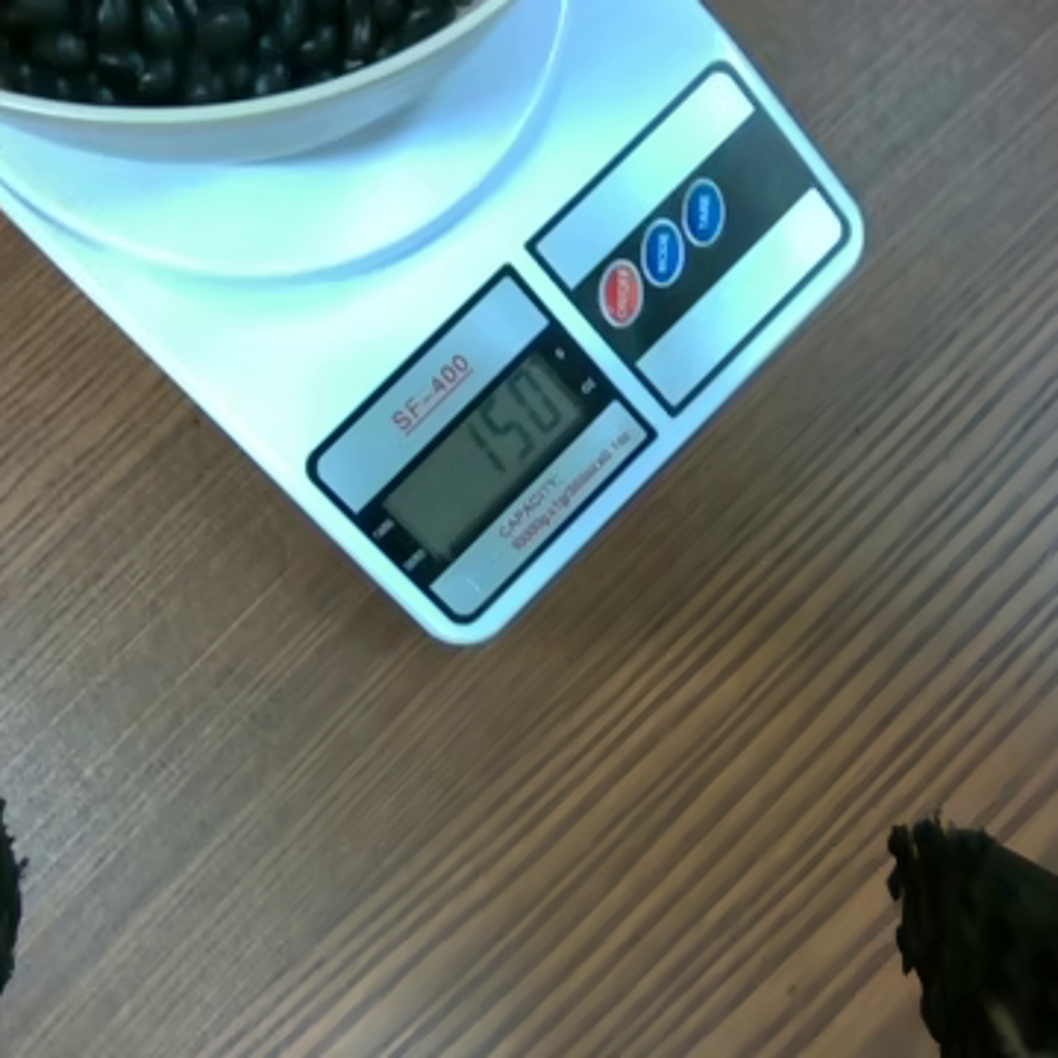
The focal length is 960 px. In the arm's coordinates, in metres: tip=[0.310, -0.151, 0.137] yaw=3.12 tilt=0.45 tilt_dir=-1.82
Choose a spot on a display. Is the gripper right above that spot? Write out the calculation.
Display: pixel (515, 427)
Where the gripper would land: (415, 652)
Offset right in the image ≈ 0.023 m
Offset up in the image ≈ 0.057 m
Image right, in the arm's axes = (cos(yaw), sin(yaw)) = (cos(3.12), sin(3.12)) = (-1.000, 0.022)
Image up, in the arm's axes = (-sin(yaw), cos(yaw)) = (-0.022, -1.000)
Move = offset right · image right + offset up · image up = 0.023 · (-1.000, 0.022) + 0.057 · (-0.022, -1.000) = (-0.024, -0.056) m
New position = tip + move = (0.310, -0.151) + (-0.024, -0.056) = (0.286, -0.207) m
Length of the move = √((-0.024)² + (-0.056)²) = 0.061 m
Lined up (within 0.02 m)? 0.061 ≥ 0.02, so no
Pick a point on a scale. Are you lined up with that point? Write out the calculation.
Scale: pixel (462, 304)
Where the gripper would land: (415, 652)
Offset right in the image ≈ 0.009 m
Offset up in the image ≈ 0.084 m
Image right, in the arm's axes = (cos(yaw), sin(yaw)) = (cos(3.12), sin(3.12)) = (-1.000, 0.022)
Image up, in the arm's axes = (-sin(yaw), cos(yaw)) = (-0.022, -1.000)
Move = offset right · image right + offset up · image up = 0.009 · (-1.000, 0.022) + 0.084 · (-0.022, -1.000) = (-0.011, -0.084) m
New position = tip + move = (0.310, -0.151) + (-0.011, -0.084) = (0.299, -0.235) m
Length of the move = √((-0.011)² + (-0.084)²) = 0.085 m
Lined up (within 0.02 m)? 0.085 ≥ 0.02, so no
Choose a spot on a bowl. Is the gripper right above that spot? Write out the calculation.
Bowl: pixel (248, 130)
Where the gripper would land: (415, 652)
Offset right in the image ≈ -0.029 m
Offset up in the image ≈ 0.092 m
Image right, in the arm's axes = (cos(yaw), sin(yaw)) = (cos(3.12), sin(3.12)) = (-1.000, 0.022)
Image up, in the arm's axes = (-sin(yaw), cos(yaw)) = (-0.022, -1.000)
Move = offset right · image right + offset up · image up = -0.029 · (-1.000, 0.022) + 0.092 · (-0.022, -1.000) = (0.027, -0.093) m
New position = tip + move = (0.310, -0.151) + (0.027, -0.093) = (0.337, -0.244) m
Length of the move = √(0.027² + (-0.093)²) = 0.097 m
Lined up (within 0.02 m)? 0.097 ≥ 0.02, so no
